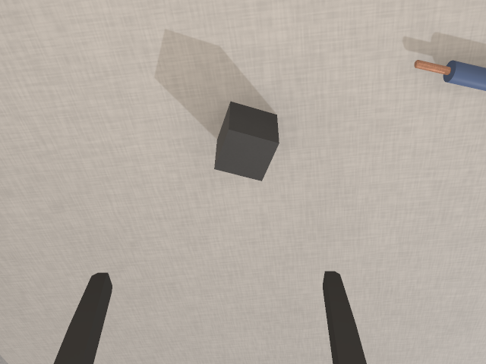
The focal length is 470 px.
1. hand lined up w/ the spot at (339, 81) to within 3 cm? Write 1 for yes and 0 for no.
0
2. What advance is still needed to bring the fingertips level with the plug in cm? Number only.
11.7
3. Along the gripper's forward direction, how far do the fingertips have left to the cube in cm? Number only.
10.1
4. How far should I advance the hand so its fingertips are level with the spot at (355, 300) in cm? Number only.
12.2
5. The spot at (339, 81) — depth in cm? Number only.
23.7
